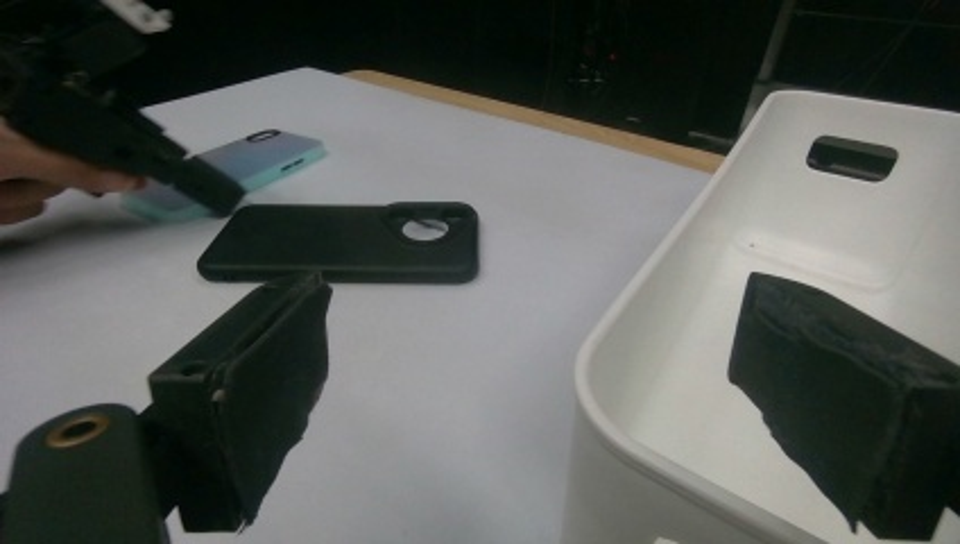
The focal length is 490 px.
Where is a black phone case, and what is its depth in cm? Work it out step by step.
Pixel: (345, 243)
Edge pixels: (213, 242), (476, 242)
Span in pixels = 476 − 213 = 263 px
Real span ≈ 16.0 cm
Depth = focal length × real span ÷ span in pixels = 490 × 16.0 ÷ 263 = 29.8 cm
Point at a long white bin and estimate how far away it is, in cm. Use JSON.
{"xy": [684, 477], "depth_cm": 8.7}
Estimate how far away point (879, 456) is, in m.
0.06
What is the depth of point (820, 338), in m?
0.07
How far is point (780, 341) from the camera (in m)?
0.08
